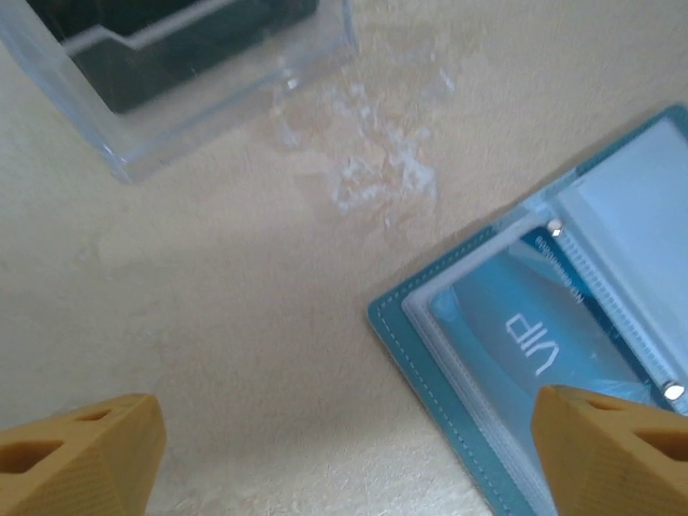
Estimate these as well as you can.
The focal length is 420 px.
Suppose the picture is rotated 360 degrees. Which side of the gripper would the blue credit card at (527, 327) then be on, left or right?
right
If you stood opposite the camera facing the lens, which side is the blue credit card at (527, 327) on, left or right?
left
